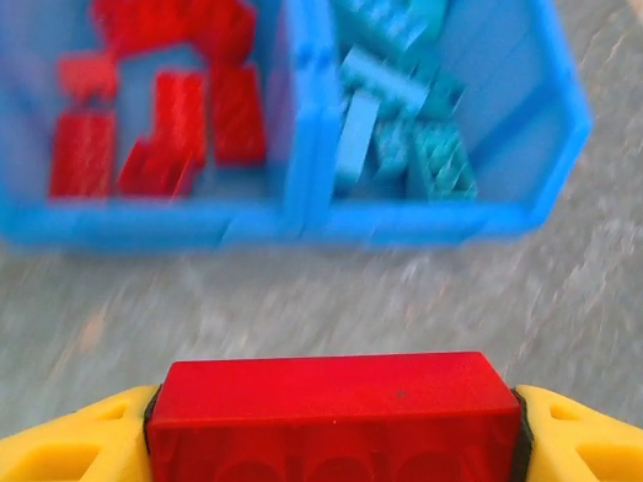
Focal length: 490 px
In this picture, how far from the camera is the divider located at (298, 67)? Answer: Around 229 millimeters.
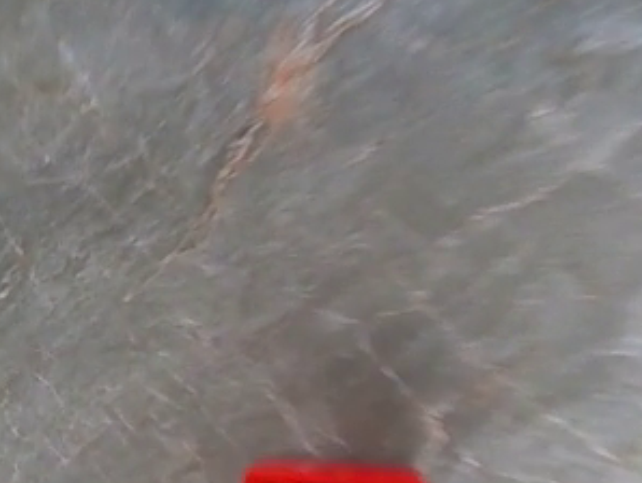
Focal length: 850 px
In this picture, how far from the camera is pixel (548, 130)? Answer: Around 171 millimeters.
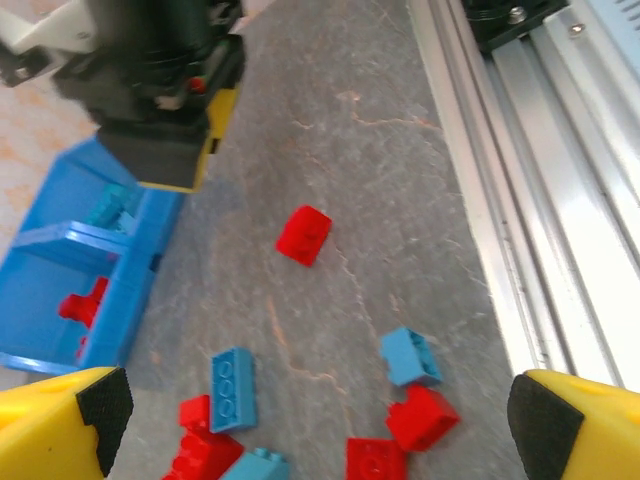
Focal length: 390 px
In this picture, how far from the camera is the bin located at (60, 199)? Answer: Around 608 millimeters.
